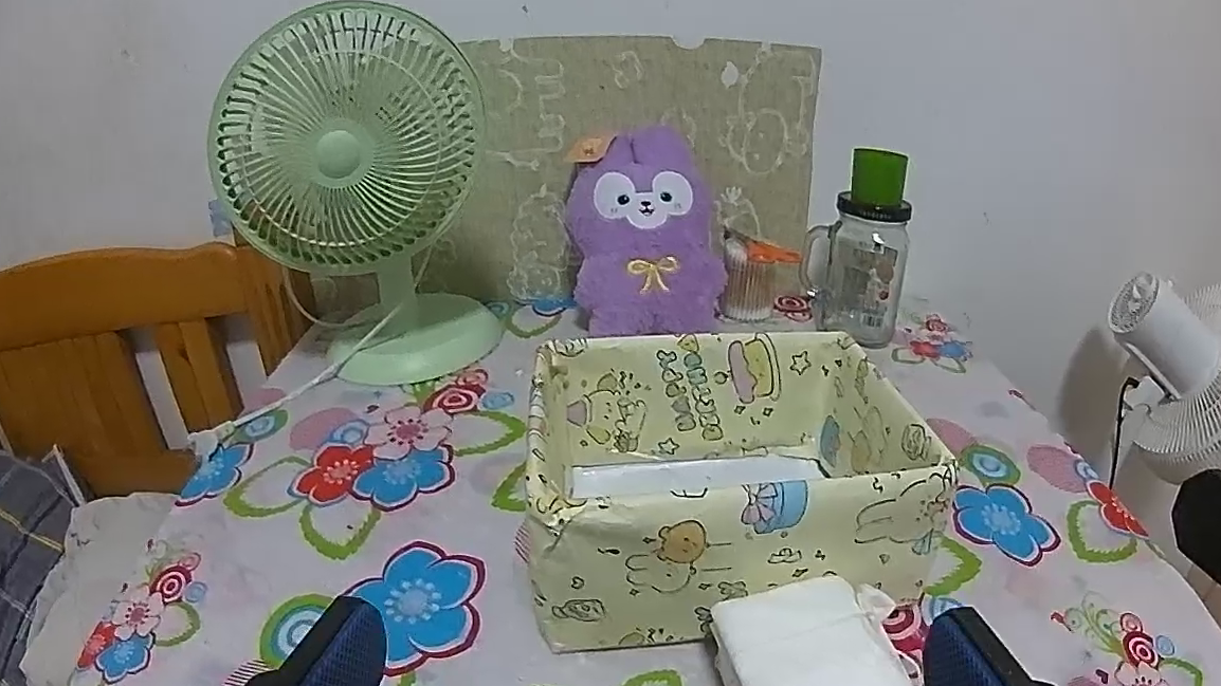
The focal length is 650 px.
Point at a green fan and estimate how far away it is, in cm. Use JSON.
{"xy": [349, 174], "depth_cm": 40.0}
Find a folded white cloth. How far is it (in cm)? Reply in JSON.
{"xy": [812, 680], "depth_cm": 23.4}
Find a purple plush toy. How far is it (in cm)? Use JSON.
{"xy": [647, 242], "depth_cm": 56.3}
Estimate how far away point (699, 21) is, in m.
0.56
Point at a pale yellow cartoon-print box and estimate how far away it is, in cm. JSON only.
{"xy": [729, 524], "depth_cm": 26.1}
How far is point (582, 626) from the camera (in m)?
0.29
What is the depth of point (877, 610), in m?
0.27
